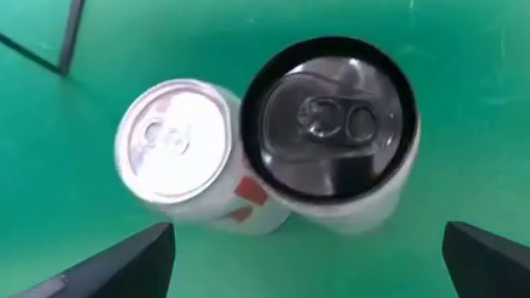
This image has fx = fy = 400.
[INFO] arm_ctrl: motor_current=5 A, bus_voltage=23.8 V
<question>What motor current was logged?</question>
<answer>The logged motor current was 5 A.</answer>
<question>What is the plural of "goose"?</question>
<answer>Geese</answer>
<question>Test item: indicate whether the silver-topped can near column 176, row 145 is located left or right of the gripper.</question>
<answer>Left</answer>
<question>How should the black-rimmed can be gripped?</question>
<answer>Grip it gently around its sides so it doesn't dent, and keep off the pull tab.</answer>
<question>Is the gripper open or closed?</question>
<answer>Open</answer>
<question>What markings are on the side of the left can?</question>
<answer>Red patches on white</answer>
